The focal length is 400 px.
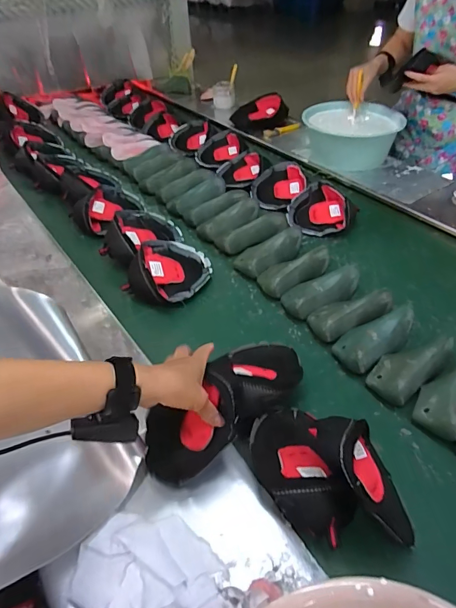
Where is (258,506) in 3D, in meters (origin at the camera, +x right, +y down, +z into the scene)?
(0.040, 0.254, 0.505)

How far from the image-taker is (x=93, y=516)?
18.76 inches

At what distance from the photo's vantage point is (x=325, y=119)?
1.341 meters

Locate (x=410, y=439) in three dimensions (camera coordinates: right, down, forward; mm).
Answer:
(277, 205, 594)

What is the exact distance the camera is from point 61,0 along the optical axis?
1.599 m

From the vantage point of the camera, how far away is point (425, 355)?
0.645 meters

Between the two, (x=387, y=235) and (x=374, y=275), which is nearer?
(x=374, y=275)

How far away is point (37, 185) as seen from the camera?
1231 millimetres

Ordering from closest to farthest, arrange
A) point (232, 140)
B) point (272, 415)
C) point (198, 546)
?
point (198, 546), point (272, 415), point (232, 140)

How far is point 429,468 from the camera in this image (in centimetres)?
55.8

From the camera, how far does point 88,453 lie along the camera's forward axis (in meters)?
0.549

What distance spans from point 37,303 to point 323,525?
532 millimetres

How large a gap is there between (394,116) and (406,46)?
25.7 cm

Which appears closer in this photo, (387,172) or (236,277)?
(236,277)

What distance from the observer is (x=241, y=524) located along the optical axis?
1.611 ft

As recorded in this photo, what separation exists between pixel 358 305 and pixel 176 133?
1064 mm

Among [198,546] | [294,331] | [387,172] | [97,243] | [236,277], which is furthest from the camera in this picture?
[387,172]

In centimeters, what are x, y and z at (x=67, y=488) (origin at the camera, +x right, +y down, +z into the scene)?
(-20.0, 23.2, 52.1)

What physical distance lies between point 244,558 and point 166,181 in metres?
0.984

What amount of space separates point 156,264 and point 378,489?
1.902 ft

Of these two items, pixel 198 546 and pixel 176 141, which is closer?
pixel 198 546

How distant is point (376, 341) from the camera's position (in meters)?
0.684

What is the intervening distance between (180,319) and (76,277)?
25.2 centimetres
